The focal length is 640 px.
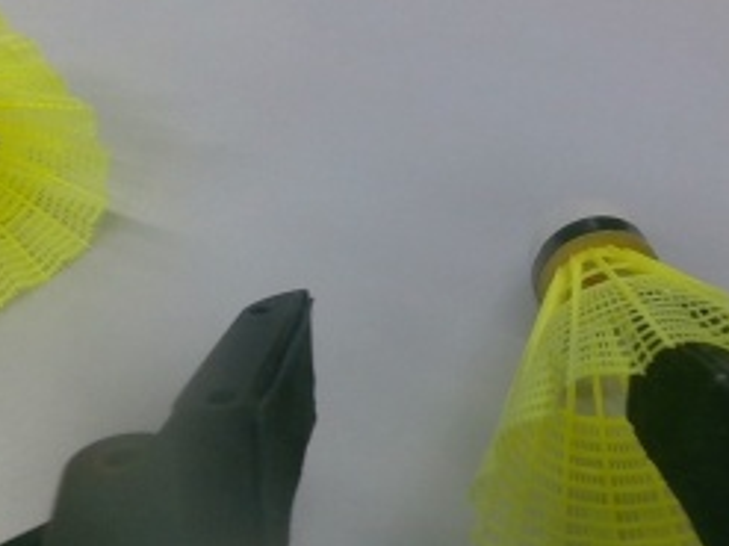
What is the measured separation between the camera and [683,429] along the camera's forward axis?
0.257 feet

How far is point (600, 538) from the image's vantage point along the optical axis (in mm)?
116

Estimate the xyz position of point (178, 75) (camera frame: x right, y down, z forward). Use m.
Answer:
(-0.062, -0.066, 0.224)

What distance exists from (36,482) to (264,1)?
184mm

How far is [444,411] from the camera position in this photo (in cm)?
14.0

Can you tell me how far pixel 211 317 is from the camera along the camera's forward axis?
0.16m

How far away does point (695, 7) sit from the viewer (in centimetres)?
22.2

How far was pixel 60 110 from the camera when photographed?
6.83 inches

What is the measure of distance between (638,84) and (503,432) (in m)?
0.13

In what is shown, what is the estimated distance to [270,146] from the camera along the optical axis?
19.8 centimetres

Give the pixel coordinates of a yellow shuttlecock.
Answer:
(618,432)

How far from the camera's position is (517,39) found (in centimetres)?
21.9

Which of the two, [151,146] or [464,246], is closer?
[464,246]

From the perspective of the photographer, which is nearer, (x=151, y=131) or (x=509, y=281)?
(x=509, y=281)

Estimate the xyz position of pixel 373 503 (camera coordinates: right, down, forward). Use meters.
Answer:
(0.002, 0.047, 0.129)

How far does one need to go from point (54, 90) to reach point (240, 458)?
14.1 cm

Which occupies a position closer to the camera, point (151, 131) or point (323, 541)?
point (323, 541)
